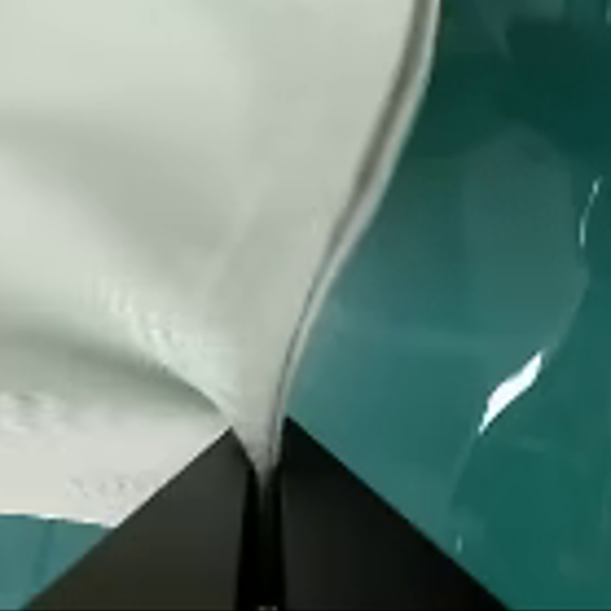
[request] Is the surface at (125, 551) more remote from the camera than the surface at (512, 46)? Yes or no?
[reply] No.
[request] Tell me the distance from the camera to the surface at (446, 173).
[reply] Approx. 282 mm.
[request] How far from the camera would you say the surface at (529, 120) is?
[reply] Approx. 272 mm.
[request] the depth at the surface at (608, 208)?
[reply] Approx. 277 mm.
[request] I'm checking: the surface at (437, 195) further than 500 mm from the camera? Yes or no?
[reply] No.
